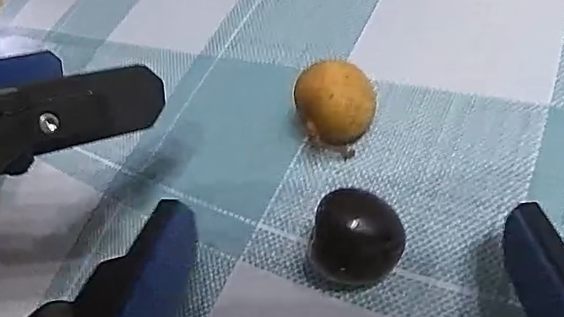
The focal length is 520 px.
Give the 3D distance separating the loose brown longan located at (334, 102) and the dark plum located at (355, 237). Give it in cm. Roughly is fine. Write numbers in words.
Five centimetres.
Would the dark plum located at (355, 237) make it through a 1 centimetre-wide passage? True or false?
False.
